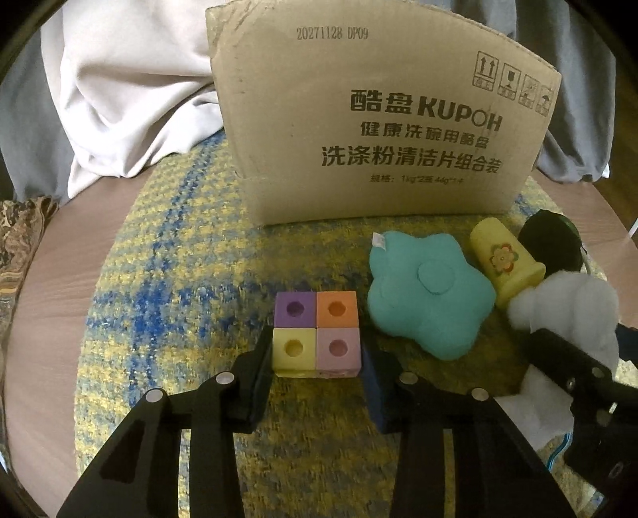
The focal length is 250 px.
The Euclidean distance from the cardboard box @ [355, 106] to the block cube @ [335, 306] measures 4 in.
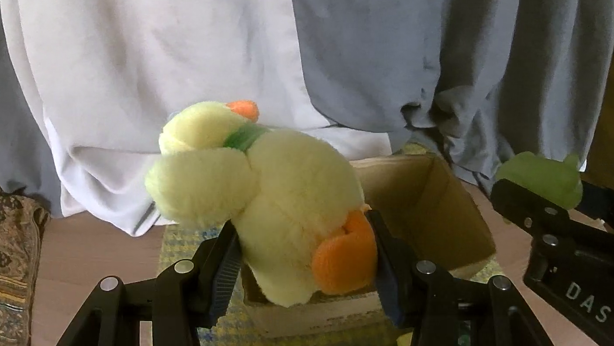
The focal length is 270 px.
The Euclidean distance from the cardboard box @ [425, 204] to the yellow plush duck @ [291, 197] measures 12 in.
